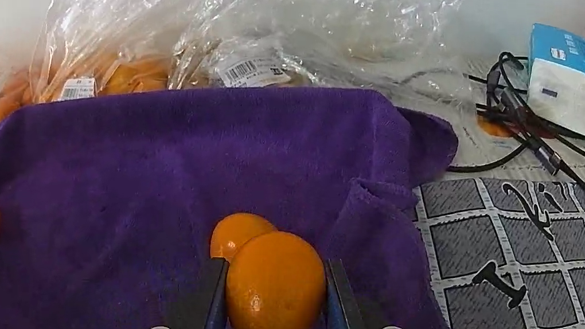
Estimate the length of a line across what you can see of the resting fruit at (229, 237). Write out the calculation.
Physical span ≈ 2.8 cm
Opposite edges: (210, 251), (260, 216)
Apparent span = √((260 − 210)² + (251 − 216)²) = 61 px
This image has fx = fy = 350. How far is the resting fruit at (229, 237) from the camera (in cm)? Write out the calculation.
Depth = focal length × physical span ÷ apparent span = 350 × 2.8 ÷ 61 = 16.1 cm
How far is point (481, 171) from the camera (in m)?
0.206
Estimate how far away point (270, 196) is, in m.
0.208
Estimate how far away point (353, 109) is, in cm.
22.4
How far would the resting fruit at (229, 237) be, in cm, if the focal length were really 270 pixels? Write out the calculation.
Depth = focal length × physical span ÷ apparent span = 270 × 2.8 ÷ 61 = 12.4 cm
